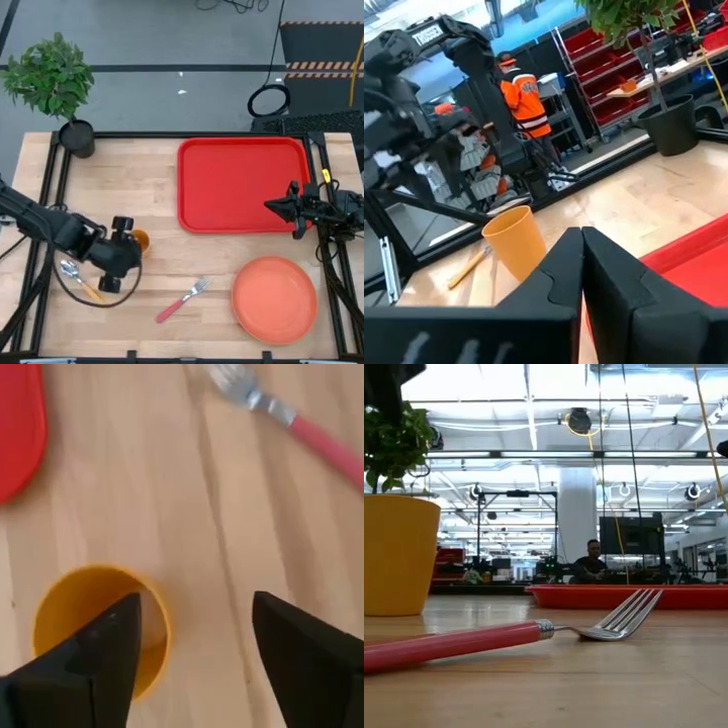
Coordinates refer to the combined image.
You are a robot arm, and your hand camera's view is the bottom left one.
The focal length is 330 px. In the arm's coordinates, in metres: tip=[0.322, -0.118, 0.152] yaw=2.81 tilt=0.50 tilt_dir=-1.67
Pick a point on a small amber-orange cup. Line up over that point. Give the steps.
Small amber-orange cup: at (72, 605)
Where the gripper would land: (207, 599)
Offset right in the picture ≈ -0.092 m
Offset up in the picture ≈ -0.004 m
Picture right, in the arm's axes = (cos(yaw), sin(yaw)) = (cos(2.81), sin(2.81)) = (-0.946, 0.326)
Picture up, in the arm's axes = (-sin(yaw), cos(yaw)) = (-0.326, -0.946)
Move = offset right * picture right + offset up * picture up = -0.092 * (-0.946, 0.326) + (-0.004) * (-0.326, -0.946) = (0.088, -0.026) m
Goal = tip + move = (0.322, -0.118) + (0.088, -0.026) = (0.410, -0.144) m
Length of the move = sqrt(0.088^2 + (-0.026)^2) = 0.092 m
Already lined up (within 0.02 m)? 0.092 >= 0.02, so no
